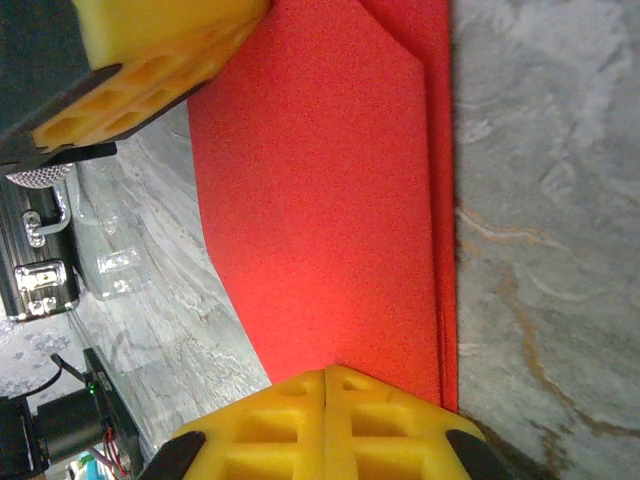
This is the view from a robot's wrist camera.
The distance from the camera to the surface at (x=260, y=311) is 0.12 metres.
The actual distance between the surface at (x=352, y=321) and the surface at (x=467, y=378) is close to 0.03 metres.
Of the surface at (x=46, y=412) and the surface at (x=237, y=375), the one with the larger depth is the surface at (x=46, y=412).
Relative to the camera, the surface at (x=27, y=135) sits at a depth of 0.08 metres.
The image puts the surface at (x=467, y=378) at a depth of 0.07 metres.
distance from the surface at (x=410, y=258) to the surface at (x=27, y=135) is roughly 0.08 metres
